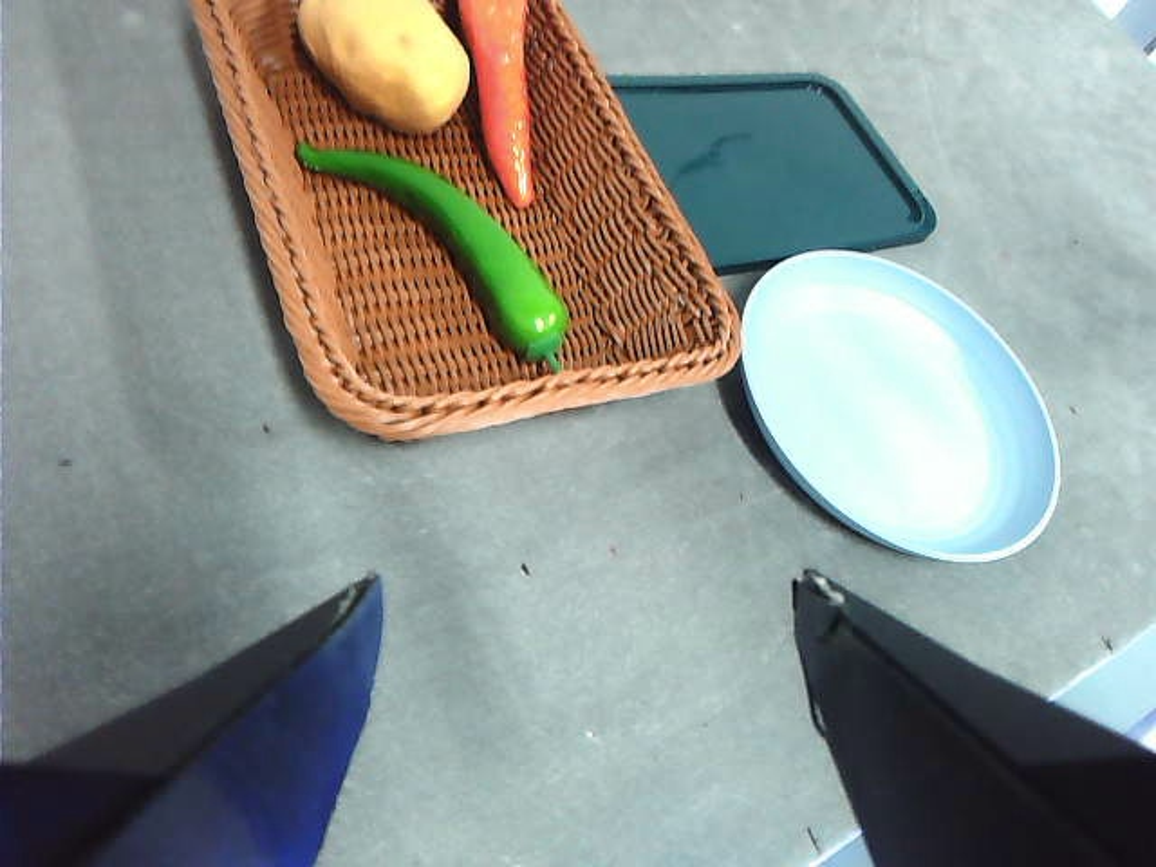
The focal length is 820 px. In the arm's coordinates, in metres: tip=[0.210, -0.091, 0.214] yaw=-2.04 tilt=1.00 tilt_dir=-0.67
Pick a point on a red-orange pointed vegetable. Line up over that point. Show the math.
Red-orange pointed vegetable: pixel (503, 89)
Going straight down, the gripper lands at: (423, 846)
Offset right in the image ≈ -0.007 m (as if seen from straight overhead; perspective puts the point's pixel right of the landing spot)
Offset up in the image ≈ 0.344 m
Image right, in the arm's axes = (cos(yaw), sin(yaw)) = (cos(-2.04), sin(-2.04)) = (-0.452, -0.892)
Image up, in the arm's axes = (-sin(yaw), cos(yaw)) = (0.892, -0.452)
Move = offset right × image right + offset up × image up = -0.007 × (-0.452, -0.892) + 0.344 × (0.892, -0.452) = (0.310, -0.149) m
Target = tip + move = (0.210, -0.091) + (0.310, -0.149) = (0.520, -0.240) m
Distance to move = √(0.310² + (-0.149)²) = 0.344 m
Lined up already (within 0.02 m)? 0.344 ≥ 0.02, so no
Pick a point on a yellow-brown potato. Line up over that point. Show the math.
Yellow-brown potato: pixel (382, 58)
Going straight down, the gripper lands at: (423, 846)
Offset right in the image ≈ -0.066 m
Offset up in the image ≈ 0.325 m
Image right, in the arm's axes = (cos(yaw), sin(yaw)) = (cos(-2.04), sin(-2.04)) = (-0.452, -0.892)
Image up, in the arm's axes = (-sin(yaw), cos(yaw)) = (0.892, -0.452)
Move = offset right × image right + offset up × image up = -0.066 × (-0.452, -0.892) + 0.325 × (0.892, -0.452) = (0.320, -0.088) m
Target = tip + move = (0.210, -0.091) + (0.320, -0.088) = (0.530, -0.179) m
Distance to move = √(0.320² + (-0.088)²) = 0.332 m
Lined up already (within 0.02 m)? 0.332 ≥ 0.02, so no
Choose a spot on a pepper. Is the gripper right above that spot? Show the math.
Pepper: pixel (450, 233)
Going straight down, the gripper lands at: (423, 846)
Offset right in the image ≈ -0.022 m (as if seen from straight overhead; perspective puts the point's pixel right of the landing spot)
Offset up in the image ≈ 0.253 m
Image right, in the arm's axes = (cos(yaw), sin(yaw)) = (cos(-2.04), sin(-2.04)) = (-0.452, -0.892)
Image up, in the arm's axes = (-sin(yaw), cos(yaw)) = (0.892, -0.452)
Move = offset right × image right + offset up × image up = -0.022 × (-0.452, -0.892) + 0.253 × (0.892, -0.452) = (0.236, -0.095) m
Target = tip + move = (0.210, -0.091) + (0.236, -0.095) = (0.446, -0.186) m
Distance to move = √(0.236² + (-0.095)²) = 0.254 m
Lined up (within 0.02 m)? 0.254 ≥ 0.02, so no
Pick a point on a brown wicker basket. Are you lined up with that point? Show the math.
Brown wicker basket: pixel (678, 336)
Going straight down, the gripper lands at: (423, 846)
Offset right in the image ≈ 0.089 m
Offset up in the image ≈ 0.213 m
Image right, in the arm's axes = (cos(yaw), sin(yaw)) = (cos(-2.04), sin(-2.04)) = (-0.452, -0.892)
Image up, in the arm's axes = (-sin(yaw), cos(yaw)) = (0.892, -0.452)
Move = offset right × image right + offset up × image up = 0.089 × (-0.452, -0.892) + 0.213 × (0.892, -0.452) = (0.150, -0.176) m
Target = tip + move = (0.210, -0.091) + (0.150, -0.176) = (0.360, -0.267) m
Distance to move = √(0.150² + (-0.176)²) = 0.231 m
Lined up (within 0.02 m)? 0.231 ≥ 0.02, so no
